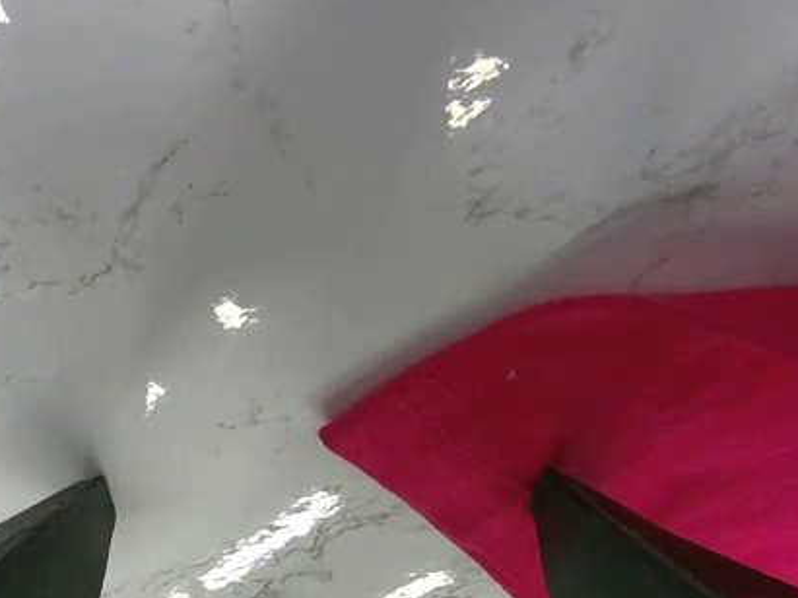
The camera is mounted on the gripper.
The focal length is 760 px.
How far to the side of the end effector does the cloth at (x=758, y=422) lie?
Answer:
Right by 0.079 m.
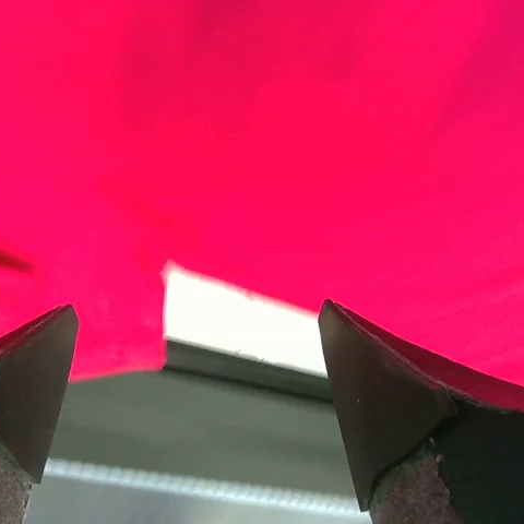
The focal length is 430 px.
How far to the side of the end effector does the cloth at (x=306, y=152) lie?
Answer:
Right by 0.061 m.
